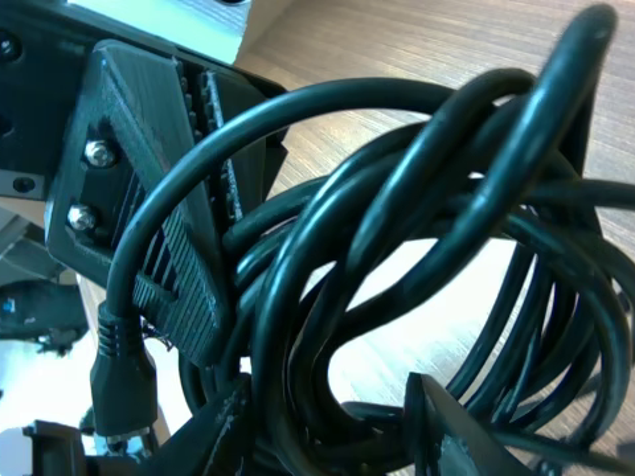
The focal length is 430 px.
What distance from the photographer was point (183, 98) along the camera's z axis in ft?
0.355

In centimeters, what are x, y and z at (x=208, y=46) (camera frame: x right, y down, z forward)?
(-3.5, -6.2, 13.9)

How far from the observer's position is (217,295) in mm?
88

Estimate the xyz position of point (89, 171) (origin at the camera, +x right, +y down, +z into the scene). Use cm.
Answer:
(-5.9, -1.7, 11.3)

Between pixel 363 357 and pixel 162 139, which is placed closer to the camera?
pixel 162 139

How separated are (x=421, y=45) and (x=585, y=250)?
1.858 feet

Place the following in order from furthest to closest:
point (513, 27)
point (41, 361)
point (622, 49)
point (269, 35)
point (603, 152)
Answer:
point (41, 361), point (269, 35), point (513, 27), point (622, 49), point (603, 152)

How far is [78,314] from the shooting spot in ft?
6.583

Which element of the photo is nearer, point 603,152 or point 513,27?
point 603,152

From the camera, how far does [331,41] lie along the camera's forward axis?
0.696 metres

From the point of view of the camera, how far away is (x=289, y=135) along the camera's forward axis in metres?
0.639

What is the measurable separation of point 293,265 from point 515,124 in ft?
0.150

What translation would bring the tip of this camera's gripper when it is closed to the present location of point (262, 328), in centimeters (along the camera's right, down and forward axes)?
(-1.4, -1.7, -1.1)

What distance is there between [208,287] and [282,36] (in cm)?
79.4

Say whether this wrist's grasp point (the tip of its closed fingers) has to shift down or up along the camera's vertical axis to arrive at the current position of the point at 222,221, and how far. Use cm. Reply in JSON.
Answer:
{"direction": "up", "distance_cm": 3.8}

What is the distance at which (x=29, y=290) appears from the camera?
200.0cm

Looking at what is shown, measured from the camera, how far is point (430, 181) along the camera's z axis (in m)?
0.076

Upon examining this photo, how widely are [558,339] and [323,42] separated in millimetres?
692

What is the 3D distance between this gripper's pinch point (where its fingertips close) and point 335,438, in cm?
1.5

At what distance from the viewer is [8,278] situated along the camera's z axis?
2.044 m

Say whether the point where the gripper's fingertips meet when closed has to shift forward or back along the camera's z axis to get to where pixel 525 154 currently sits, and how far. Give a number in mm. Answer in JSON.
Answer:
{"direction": "back", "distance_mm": 27}

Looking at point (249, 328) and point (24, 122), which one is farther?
point (24, 122)

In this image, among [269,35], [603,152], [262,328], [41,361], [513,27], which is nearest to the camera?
[262,328]

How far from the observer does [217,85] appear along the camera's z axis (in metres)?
0.121

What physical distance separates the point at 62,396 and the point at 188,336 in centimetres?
225.2

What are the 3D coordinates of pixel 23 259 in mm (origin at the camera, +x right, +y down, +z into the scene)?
(-1356, 101, 2025)

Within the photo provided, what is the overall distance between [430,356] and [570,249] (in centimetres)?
32.2
